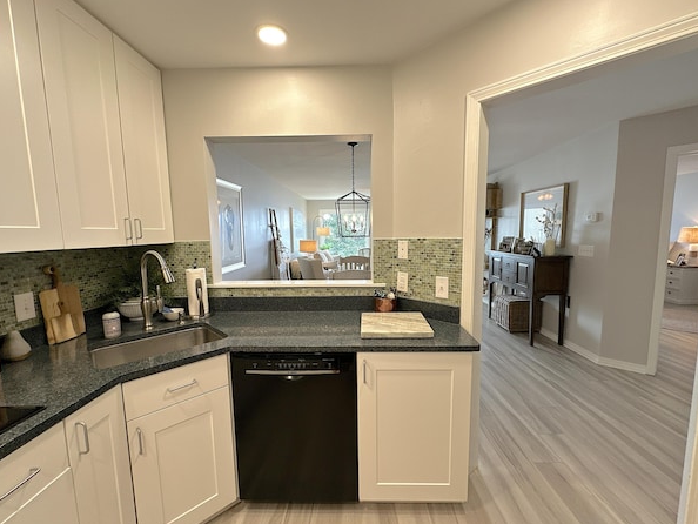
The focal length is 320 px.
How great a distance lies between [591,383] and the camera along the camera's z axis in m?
2.81

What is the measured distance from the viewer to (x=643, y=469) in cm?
183

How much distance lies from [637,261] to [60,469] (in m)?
4.21

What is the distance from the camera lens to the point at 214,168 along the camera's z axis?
208 centimetres

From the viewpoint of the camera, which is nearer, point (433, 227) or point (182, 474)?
point (182, 474)

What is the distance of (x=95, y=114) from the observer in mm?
1443

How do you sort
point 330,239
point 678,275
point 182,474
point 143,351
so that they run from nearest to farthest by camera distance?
point 182,474
point 143,351
point 678,275
point 330,239

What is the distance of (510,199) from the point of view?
5100 millimetres

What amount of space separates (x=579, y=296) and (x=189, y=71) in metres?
4.13

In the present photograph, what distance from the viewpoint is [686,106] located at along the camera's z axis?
105 inches

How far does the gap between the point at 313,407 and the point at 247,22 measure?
72.2 inches

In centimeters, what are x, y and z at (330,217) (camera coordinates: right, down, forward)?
(-60, -147, 1071)

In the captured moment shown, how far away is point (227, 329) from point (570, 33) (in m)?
2.04

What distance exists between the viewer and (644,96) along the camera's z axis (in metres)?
2.46

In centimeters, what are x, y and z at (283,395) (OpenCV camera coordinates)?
(-31, 64, 150)

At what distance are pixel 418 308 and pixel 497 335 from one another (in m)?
2.81

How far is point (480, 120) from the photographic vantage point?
1.58 m

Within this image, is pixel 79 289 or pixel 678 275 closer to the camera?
pixel 79 289

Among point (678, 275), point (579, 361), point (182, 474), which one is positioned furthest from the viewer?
point (678, 275)

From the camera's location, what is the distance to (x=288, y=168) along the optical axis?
5.16 meters

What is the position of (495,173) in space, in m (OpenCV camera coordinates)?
(2.58, -1.56, 5.57)

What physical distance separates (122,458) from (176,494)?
1.08ft

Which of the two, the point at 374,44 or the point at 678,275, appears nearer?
the point at 374,44
